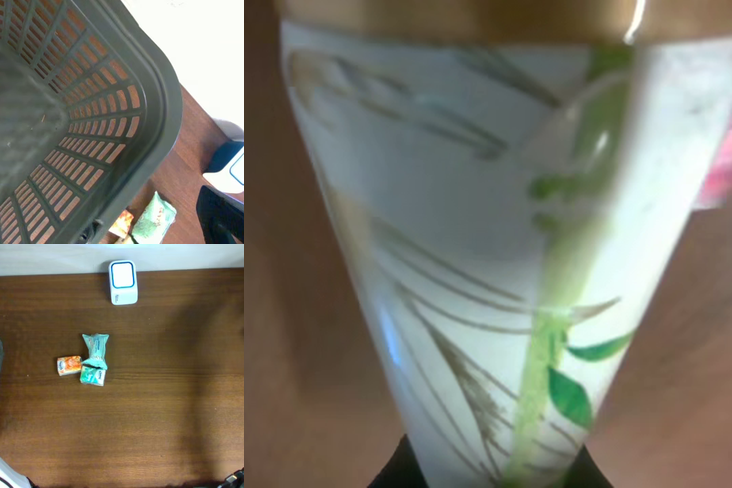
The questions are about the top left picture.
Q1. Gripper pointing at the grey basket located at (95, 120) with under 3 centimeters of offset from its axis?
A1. no

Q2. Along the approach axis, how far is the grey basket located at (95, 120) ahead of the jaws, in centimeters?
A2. 23.9

